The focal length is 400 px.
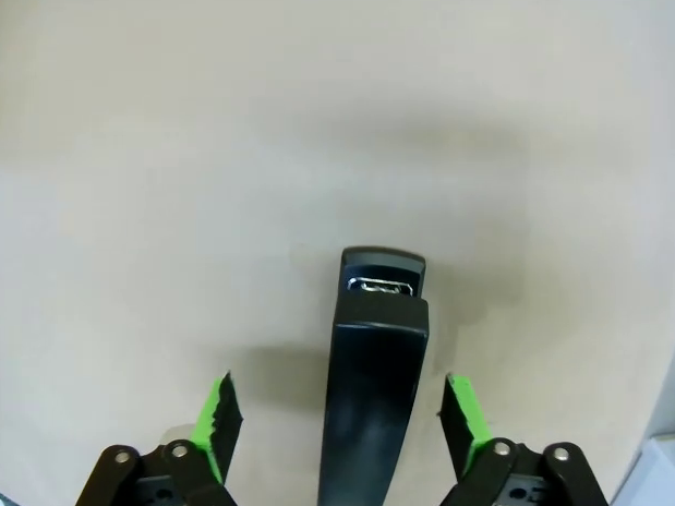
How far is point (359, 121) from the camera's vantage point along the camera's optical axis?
14.6 cm

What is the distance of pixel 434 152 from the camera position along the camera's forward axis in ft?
0.48

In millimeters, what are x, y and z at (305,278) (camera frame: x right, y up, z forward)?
(-13, -10, 161)

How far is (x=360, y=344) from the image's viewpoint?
10.8 centimetres

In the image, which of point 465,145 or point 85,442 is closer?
point 465,145

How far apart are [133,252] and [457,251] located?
0.469ft

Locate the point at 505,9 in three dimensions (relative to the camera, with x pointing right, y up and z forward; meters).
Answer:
(0.068, 0.099, 0.129)

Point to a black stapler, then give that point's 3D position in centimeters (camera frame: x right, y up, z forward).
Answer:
(377,375), at (1.2, -3.5, 11.0)

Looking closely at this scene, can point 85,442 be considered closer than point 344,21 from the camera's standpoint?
No

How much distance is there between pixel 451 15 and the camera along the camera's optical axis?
133mm

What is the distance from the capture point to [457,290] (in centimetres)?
15.6

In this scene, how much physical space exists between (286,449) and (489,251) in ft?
0.45

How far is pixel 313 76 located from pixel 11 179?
18.0cm

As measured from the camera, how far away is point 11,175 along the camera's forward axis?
0.17 m

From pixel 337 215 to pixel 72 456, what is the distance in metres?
0.25

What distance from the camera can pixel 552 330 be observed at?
6.09 inches

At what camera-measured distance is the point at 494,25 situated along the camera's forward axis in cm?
13.1

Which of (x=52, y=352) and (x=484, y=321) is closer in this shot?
(x=484, y=321)
